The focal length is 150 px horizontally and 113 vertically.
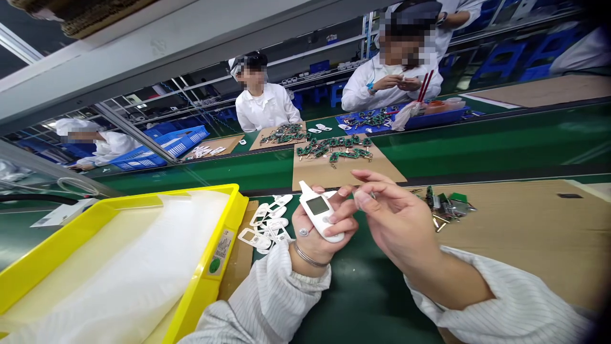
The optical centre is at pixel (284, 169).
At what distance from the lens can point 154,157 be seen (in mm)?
906

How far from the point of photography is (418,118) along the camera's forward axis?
22.34 inches

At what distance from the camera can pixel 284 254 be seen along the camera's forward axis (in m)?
0.211

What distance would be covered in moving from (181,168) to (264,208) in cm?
83.6

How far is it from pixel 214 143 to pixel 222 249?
37.14 inches

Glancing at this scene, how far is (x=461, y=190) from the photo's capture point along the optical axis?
0.344 m

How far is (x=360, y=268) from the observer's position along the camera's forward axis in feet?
0.912

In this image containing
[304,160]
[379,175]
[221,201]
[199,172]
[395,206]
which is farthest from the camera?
[199,172]

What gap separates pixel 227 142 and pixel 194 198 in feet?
2.160

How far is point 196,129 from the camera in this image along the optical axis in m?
1.230

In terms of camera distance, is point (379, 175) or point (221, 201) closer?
point (379, 175)

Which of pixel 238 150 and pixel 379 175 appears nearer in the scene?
pixel 379 175

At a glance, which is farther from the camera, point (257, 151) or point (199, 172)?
point (199, 172)

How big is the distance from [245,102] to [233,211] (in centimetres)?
105.8

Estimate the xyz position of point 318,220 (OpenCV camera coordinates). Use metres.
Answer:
(0.045, 0.091, 0.200)

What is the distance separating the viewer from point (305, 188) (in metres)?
0.214

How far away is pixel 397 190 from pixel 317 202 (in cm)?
9.5

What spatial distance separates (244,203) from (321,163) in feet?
1.039

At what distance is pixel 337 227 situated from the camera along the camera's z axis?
18.3 cm

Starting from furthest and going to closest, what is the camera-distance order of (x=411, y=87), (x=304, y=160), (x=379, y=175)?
1. (x=411, y=87)
2. (x=304, y=160)
3. (x=379, y=175)

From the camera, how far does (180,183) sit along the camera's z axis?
1.111 metres

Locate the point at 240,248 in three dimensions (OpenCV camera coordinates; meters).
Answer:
(-0.108, 0.255, 0.363)

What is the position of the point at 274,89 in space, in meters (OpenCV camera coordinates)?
(-0.073, -0.742, 1.027)
